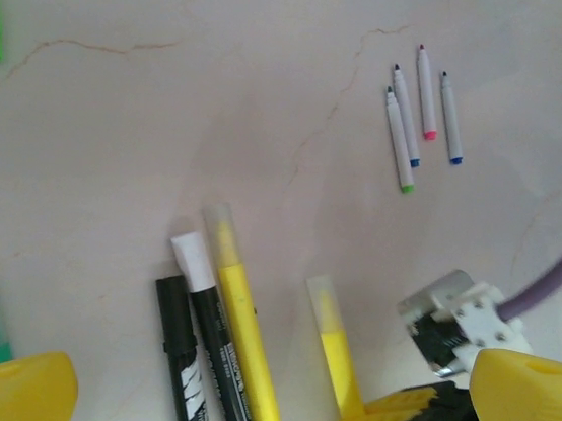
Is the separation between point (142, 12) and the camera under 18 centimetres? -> Nope.
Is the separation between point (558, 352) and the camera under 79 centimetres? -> Yep.
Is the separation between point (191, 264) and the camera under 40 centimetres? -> Yep.
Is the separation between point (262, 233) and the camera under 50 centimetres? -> Yep.
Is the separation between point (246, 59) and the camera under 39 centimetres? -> Yep.
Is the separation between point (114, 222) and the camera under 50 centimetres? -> Yep.
